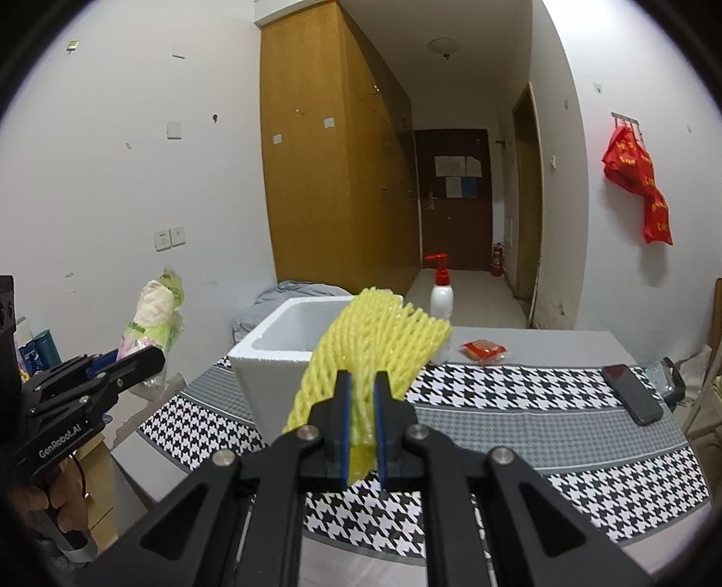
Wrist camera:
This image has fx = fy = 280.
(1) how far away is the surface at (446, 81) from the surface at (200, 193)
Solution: The distance from the surface at (200, 193) to the surface at (446, 81) is 126.9 inches.
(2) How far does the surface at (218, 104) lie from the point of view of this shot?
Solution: The surface at (218, 104) appears at a camera distance of 42.6 inches.
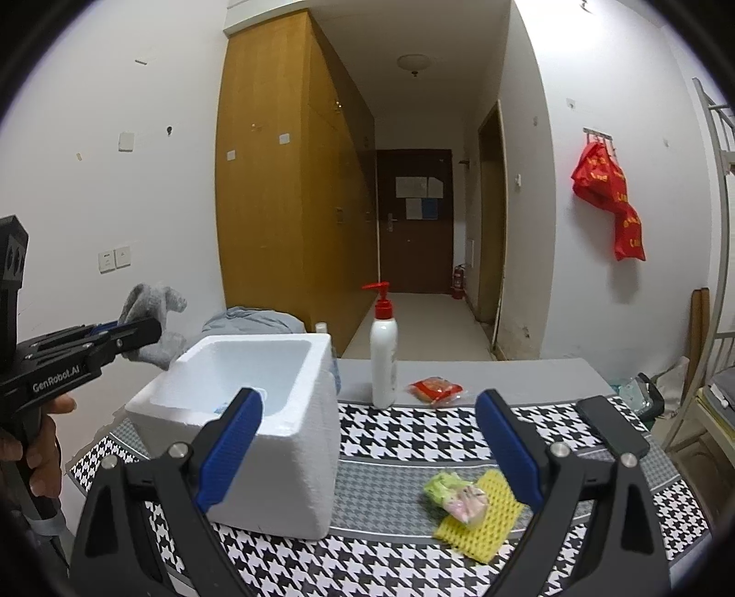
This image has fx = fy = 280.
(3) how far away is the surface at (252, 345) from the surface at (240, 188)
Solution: The distance from the surface at (240, 188) to the surface at (252, 345) is 57.3 inches.
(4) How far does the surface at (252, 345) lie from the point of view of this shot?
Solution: The surface at (252, 345) appears at a camera distance of 12.6 inches.
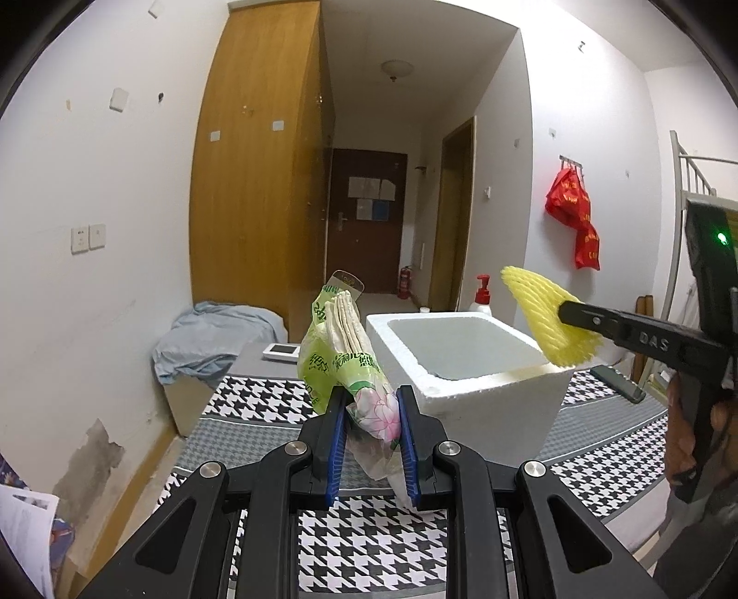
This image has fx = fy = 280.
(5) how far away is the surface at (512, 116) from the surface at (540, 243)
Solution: The distance from the surface at (540, 243) to the surface at (512, 116) is 34.5 inches.
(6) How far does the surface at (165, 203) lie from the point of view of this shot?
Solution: The surface at (165, 203) appears at a camera distance of 39.6 inches.
